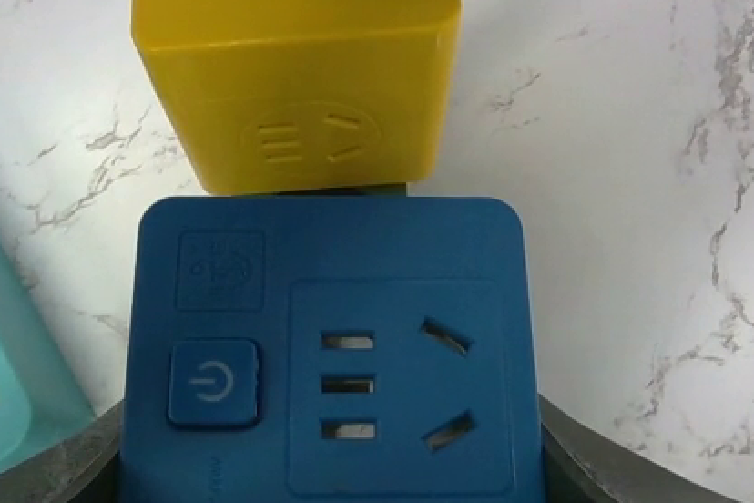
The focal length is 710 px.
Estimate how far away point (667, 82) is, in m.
0.205
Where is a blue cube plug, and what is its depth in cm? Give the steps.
Pixel: (334, 432)
Endpoints: (125, 405), (535, 398)
Size in the image = sqrt((535 - 125)^2 + (405 - 398)^2) = 410 px
Physical size ≈ 5.8 cm
Distance = focal length * physical size / size in the image = 710 * 5.8 / 410 = 10.0 cm
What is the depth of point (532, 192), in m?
0.203
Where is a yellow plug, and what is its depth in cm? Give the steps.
Pixel: (297, 22)
Endpoints: (133, 28), (455, 44)
Size in the image = sqrt((455 - 133)^2 + (44 - 28)^2) = 322 px
Physical size ≈ 5.7 cm
Distance = focal length * physical size / size in the image = 710 * 5.7 / 322 = 12.6 cm
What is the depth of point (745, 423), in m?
0.173
